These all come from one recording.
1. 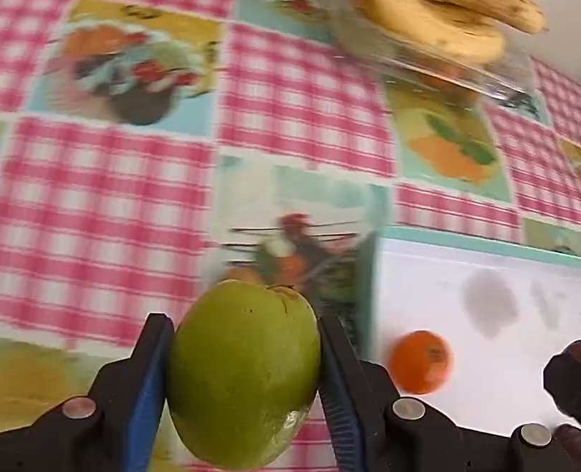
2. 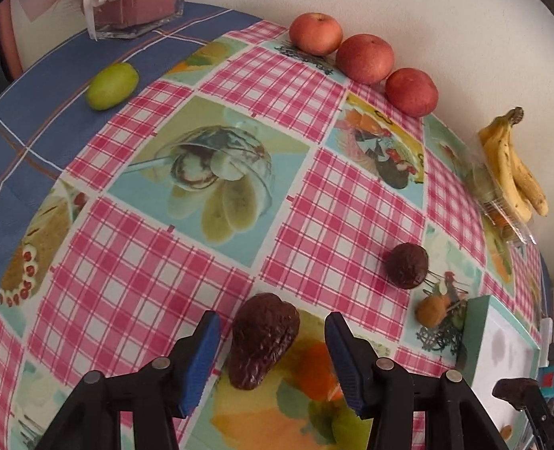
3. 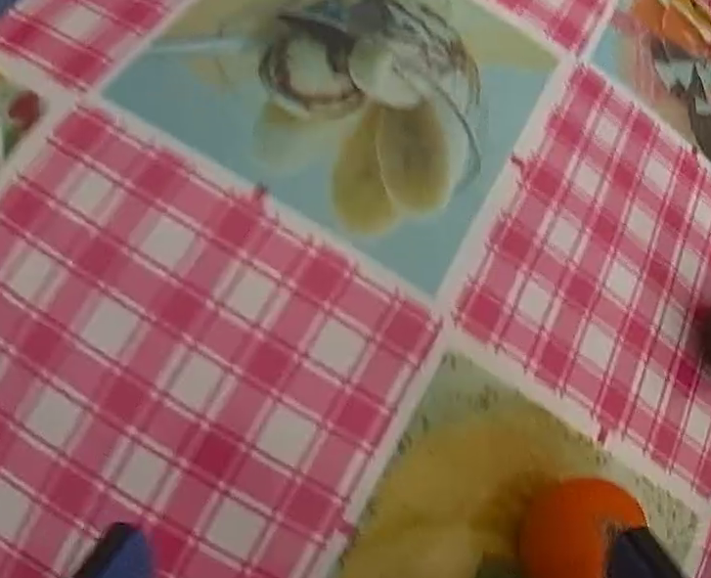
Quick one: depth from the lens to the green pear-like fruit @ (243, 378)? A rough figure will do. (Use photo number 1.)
About 89 mm.
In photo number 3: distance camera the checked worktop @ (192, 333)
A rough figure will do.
About 145 mm.
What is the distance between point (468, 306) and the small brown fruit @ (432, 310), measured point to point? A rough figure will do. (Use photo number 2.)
About 87 mm.
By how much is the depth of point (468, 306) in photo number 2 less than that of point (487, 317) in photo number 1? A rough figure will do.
92 mm.
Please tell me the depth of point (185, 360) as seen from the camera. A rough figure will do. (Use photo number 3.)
About 143 mm.
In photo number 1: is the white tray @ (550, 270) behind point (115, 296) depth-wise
Yes.
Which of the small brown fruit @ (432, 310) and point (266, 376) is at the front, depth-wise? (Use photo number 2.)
Point (266, 376).
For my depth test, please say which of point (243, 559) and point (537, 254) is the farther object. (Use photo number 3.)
Point (537, 254).
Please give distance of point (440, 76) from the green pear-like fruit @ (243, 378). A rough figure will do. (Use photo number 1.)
About 290 mm.
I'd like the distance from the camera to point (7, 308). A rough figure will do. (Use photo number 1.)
About 183 mm.
